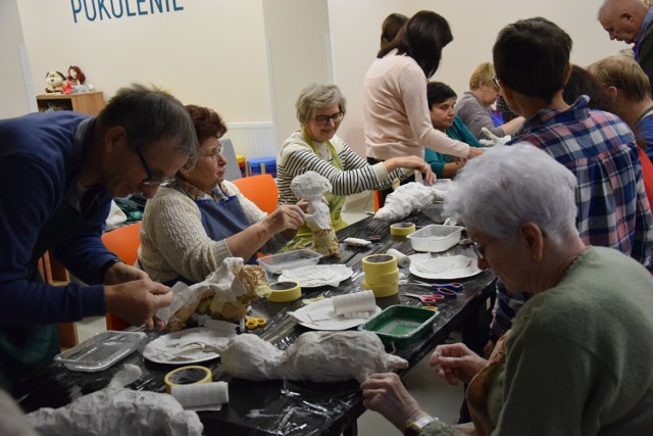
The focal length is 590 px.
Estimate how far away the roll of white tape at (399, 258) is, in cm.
228.3
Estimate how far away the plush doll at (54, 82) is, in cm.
814.1
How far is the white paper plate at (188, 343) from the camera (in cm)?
168.3
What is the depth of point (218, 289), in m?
1.78
